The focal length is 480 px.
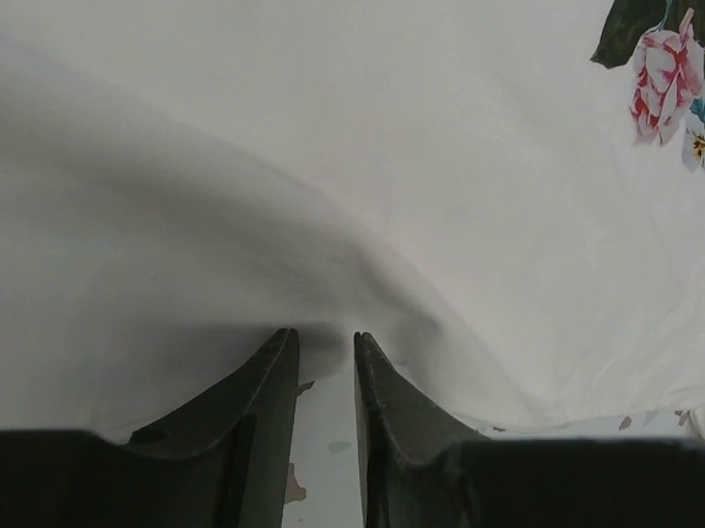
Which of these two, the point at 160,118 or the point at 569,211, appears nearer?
the point at 160,118

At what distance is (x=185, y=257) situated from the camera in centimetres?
13.3

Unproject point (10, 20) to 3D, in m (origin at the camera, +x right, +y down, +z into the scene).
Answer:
(-0.076, -0.054, 0.104)

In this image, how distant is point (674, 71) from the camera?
8.31 inches

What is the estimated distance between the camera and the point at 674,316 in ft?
0.825

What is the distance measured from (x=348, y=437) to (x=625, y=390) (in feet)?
0.522

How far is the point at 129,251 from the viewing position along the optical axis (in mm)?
126

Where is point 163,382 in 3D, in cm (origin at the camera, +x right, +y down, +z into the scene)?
(-5.5, 3.4, 13.7)

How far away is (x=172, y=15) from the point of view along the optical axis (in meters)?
0.118

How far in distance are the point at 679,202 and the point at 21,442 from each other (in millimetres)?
275

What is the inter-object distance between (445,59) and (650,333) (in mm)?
183

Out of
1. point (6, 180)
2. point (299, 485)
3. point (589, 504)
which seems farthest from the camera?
point (299, 485)

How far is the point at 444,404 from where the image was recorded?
191 millimetres

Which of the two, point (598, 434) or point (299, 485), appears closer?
point (299, 485)

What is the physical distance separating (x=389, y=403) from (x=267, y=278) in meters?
0.069

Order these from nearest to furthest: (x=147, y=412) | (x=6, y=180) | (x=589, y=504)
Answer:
(x=589, y=504) < (x=6, y=180) < (x=147, y=412)

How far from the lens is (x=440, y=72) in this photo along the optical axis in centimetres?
15.7

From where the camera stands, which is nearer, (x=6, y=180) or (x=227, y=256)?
(x=6, y=180)

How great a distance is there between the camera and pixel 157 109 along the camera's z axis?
0.121m

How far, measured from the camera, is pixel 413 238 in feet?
0.547

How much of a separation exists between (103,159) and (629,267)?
0.731 feet

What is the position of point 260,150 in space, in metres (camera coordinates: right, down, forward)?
(-0.026, -0.032, 0.136)

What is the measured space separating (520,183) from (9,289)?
168 millimetres
